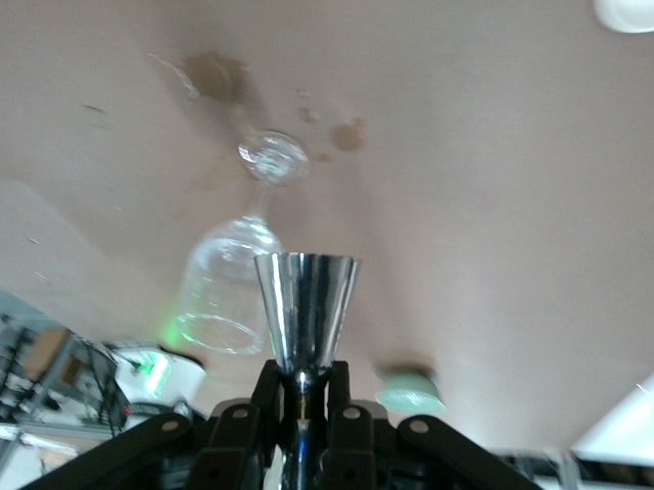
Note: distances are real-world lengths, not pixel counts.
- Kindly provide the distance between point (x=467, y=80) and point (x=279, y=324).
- About 26.8 centimetres
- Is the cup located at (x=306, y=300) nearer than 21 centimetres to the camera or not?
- Yes
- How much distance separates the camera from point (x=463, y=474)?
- About 9.1 centimetres
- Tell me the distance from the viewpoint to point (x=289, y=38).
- About 30.2 centimetres
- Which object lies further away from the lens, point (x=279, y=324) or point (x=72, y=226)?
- Point (x=72, y=226)
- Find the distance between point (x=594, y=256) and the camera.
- About 46.1 centimetres
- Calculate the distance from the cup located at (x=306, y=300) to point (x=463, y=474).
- About 6.6 centimetres
